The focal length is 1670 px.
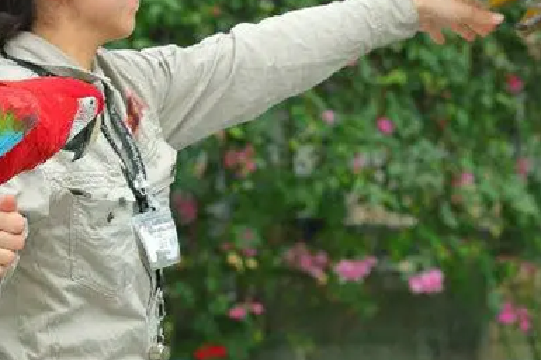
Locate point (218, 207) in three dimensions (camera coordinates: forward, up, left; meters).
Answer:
(4.99, -0.08, 0.16)

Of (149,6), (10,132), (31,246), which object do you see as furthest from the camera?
(149,6)

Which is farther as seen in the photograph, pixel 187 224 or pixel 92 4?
pixel 187 224

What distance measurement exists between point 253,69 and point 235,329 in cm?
294

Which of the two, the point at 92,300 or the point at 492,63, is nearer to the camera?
the point at 92,300

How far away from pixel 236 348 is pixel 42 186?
3.21 m

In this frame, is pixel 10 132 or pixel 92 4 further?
pixel 92 4

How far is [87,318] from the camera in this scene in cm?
186

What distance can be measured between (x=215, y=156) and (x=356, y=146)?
16.2 inches

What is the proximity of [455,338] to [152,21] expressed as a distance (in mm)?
1614

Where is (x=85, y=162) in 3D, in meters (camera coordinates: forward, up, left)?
(1.87, 0.02, 0.21)

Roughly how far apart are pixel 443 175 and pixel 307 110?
48cm

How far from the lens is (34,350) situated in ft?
6.00

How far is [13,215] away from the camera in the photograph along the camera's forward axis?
154 centimetres

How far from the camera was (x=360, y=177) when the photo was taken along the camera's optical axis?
484 centimetres

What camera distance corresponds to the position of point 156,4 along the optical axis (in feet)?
15.0

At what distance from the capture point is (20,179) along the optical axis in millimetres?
1770

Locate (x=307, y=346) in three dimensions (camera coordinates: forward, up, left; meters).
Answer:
(5.18, -0.51, -0.11)

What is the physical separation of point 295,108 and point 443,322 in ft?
3.62

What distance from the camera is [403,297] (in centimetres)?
546

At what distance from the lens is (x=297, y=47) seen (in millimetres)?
2163

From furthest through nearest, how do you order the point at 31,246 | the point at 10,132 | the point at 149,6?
the point at 149,6, the point at 31,246, the point at 10,132

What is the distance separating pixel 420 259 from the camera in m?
5.02
